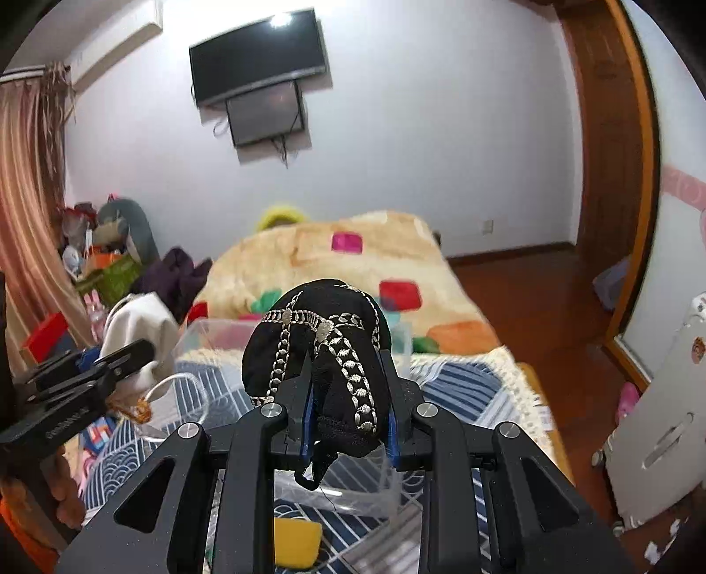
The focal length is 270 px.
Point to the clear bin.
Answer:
(335, 490)

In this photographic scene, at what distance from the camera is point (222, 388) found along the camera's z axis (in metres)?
0.29

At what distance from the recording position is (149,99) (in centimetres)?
100.3

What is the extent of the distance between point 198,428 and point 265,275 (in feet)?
2.14

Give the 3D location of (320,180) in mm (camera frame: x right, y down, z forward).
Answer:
(-132, -609, 1387)

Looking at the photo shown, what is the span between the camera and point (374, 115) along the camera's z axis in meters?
1.21

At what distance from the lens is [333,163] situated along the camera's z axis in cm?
134.2

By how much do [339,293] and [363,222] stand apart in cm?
70.4

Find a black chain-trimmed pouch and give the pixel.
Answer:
(318, 340)

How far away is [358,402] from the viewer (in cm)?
8.7

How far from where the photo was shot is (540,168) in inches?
52.38

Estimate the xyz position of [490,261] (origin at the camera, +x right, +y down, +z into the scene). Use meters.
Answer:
(0.987, -0.217, 1.662)

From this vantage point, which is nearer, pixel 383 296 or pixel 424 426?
pixel 424 426

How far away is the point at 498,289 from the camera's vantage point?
139.0 cm

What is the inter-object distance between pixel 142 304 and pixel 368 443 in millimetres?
208

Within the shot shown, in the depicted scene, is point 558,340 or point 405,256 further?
point 558,340

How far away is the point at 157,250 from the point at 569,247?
301.2 centimetres

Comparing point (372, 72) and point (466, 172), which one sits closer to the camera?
point (372, 72)

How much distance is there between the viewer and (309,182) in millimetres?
1390
